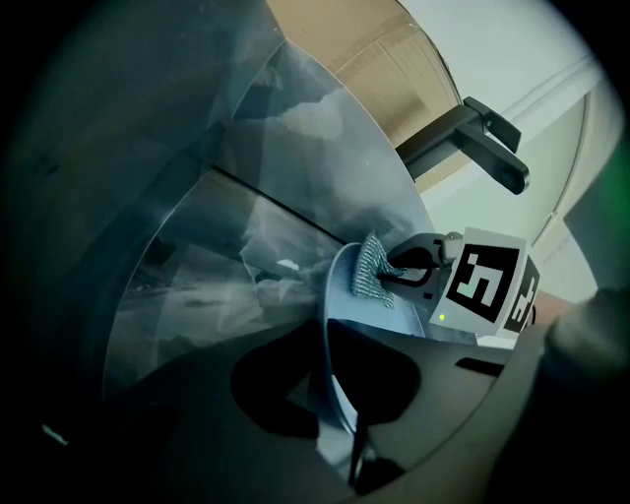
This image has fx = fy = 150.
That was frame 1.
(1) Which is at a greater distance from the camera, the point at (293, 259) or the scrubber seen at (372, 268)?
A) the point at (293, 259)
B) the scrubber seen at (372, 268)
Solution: B
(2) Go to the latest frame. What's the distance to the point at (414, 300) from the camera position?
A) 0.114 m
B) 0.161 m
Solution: B
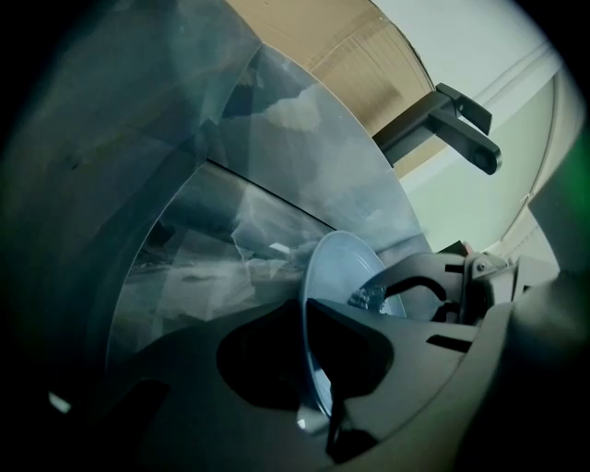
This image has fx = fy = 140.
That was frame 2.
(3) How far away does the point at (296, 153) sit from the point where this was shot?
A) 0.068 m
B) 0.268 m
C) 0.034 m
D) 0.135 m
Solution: D
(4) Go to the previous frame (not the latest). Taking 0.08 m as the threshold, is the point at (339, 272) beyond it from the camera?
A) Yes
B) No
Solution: A
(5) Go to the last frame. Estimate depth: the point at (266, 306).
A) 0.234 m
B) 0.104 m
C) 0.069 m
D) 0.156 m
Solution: B
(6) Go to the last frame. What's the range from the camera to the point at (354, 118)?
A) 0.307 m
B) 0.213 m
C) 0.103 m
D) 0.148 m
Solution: C
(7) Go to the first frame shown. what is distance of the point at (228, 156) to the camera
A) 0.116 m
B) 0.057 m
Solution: A
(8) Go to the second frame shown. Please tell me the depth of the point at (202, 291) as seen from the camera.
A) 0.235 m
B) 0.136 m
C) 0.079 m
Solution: C
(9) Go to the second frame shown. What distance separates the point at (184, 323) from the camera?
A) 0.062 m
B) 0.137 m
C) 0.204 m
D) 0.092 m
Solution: A
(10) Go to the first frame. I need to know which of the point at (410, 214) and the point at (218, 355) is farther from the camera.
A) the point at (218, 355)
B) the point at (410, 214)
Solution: B
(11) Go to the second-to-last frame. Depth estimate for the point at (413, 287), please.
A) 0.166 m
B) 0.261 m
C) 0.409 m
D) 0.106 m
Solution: A
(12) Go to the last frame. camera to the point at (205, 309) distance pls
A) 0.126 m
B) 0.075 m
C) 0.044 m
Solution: B
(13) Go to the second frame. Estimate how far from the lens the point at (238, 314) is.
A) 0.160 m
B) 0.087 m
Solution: B
